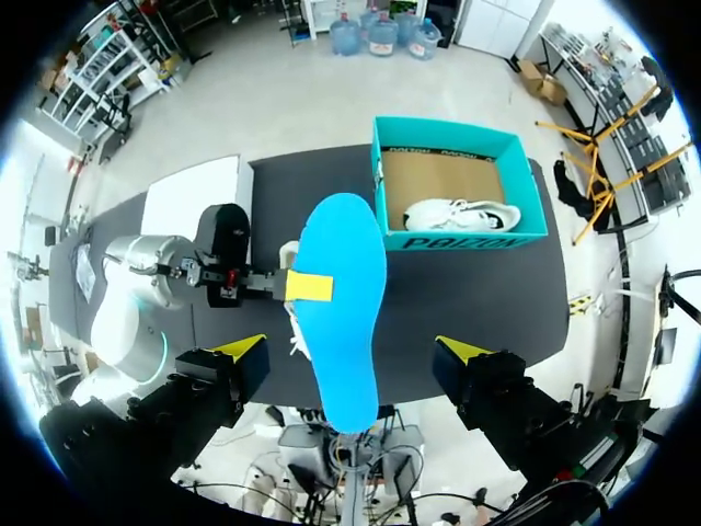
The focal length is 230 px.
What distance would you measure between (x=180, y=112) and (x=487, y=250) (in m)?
3.010

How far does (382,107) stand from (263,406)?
2310 mm

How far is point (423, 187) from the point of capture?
1.897 ft

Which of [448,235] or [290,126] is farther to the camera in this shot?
[290,126]

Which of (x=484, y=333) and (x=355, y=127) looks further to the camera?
(x=355, y=127)

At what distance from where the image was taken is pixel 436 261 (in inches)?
21.96

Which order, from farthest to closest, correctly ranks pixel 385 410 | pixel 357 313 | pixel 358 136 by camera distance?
pixel 358 136
pixel 385 410
pixel 357 313

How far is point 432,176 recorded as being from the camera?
1.909 feet

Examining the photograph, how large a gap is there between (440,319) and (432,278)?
0.105 m

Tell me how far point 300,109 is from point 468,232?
1.751 meters

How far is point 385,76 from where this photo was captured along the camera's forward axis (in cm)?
159.3

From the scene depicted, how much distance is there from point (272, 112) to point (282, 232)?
1.587 m

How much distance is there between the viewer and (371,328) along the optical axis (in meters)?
0.201

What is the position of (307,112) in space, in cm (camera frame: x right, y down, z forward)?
(-35.8, -115.4, 155.0)

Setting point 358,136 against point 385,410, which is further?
point 358,136

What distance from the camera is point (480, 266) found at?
552 mm

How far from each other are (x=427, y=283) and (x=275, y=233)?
40.7cm

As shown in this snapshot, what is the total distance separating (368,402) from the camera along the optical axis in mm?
200

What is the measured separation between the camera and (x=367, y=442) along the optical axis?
39.56 inches

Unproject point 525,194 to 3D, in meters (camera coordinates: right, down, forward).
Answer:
(0.452, -0.167, 0.468)

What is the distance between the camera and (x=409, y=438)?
0.899 meters

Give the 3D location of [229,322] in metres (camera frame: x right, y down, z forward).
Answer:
(-0.335, 0.175, 0.553)

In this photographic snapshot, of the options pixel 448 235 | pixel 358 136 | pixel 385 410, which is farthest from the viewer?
pixel 358 136
